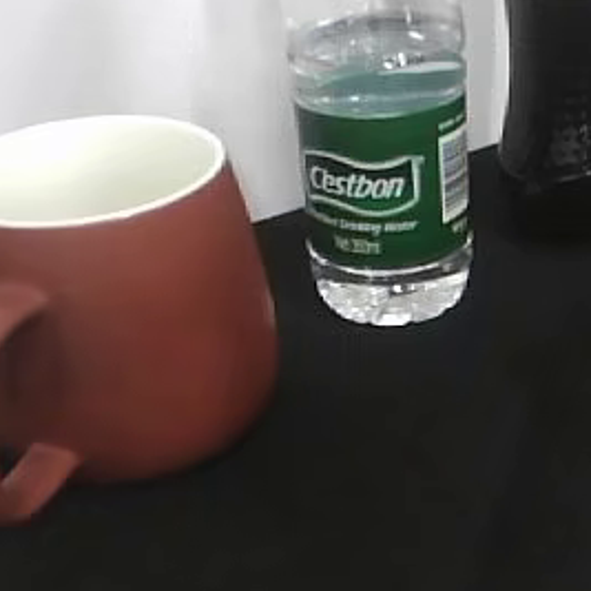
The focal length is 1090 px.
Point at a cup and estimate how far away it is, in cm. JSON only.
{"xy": [109, 344], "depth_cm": 27.2}
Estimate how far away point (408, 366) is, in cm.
34.2
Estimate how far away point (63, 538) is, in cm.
27.8
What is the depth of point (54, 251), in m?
0.260
